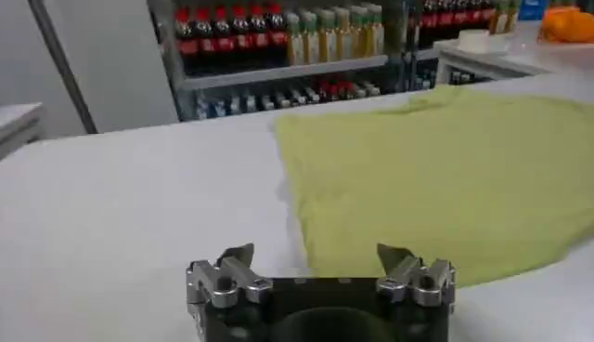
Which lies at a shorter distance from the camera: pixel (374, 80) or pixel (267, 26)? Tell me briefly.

Closer: pixel (267, 26)

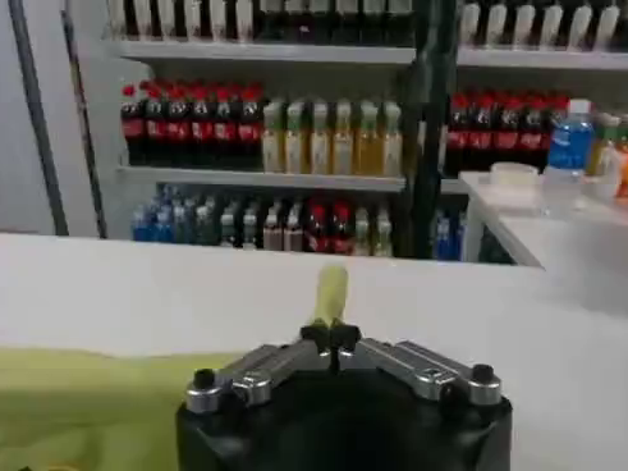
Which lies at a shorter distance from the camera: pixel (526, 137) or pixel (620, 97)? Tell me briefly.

Closer: pixel (526, 137)

